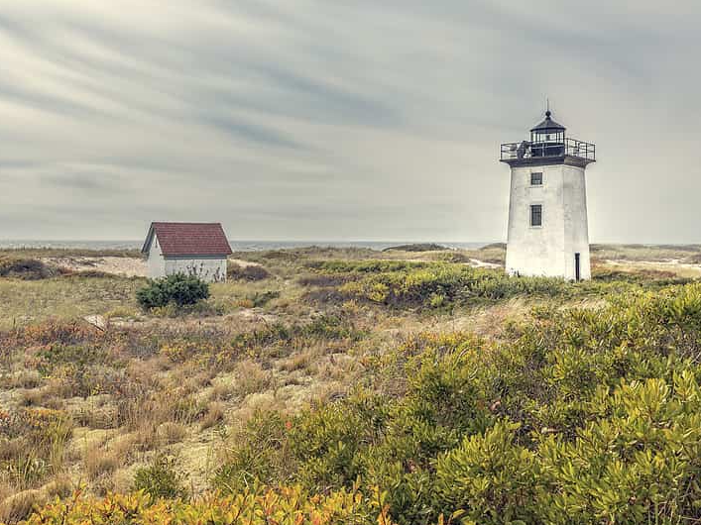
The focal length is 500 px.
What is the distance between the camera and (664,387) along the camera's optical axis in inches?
145

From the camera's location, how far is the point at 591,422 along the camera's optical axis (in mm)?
4109

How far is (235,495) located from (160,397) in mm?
6585

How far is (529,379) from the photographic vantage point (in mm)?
6078

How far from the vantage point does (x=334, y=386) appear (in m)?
10.6

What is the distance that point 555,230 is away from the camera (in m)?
26.1

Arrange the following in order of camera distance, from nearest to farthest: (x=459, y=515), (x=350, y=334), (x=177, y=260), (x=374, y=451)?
(x=459, y=515), (x=374, y=451), (x=350, y=334), (x=177, y=260)

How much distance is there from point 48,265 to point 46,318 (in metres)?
22.3

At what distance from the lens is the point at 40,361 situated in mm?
13291

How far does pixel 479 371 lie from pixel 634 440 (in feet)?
7.69

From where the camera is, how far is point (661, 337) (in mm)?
5624

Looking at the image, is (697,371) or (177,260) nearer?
(697,371)

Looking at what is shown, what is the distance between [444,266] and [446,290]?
20.4ft

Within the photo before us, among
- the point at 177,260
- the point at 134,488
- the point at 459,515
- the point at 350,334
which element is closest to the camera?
the point at 459,515

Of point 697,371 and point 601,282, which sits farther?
point 601,282

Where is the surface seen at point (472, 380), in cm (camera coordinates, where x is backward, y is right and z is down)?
(-538, 129, 125)

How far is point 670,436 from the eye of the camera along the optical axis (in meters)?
3.26

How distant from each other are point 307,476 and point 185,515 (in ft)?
4.67

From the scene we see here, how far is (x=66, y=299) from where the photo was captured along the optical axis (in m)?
24.6

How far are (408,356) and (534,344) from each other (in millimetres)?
3710

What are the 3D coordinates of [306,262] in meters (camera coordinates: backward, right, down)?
(-47.67, -4.09, 0.04)

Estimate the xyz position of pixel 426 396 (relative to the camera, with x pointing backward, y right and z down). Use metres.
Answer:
(-5.35, 0.81, 1.41)

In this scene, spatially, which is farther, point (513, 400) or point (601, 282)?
point (601, 282)
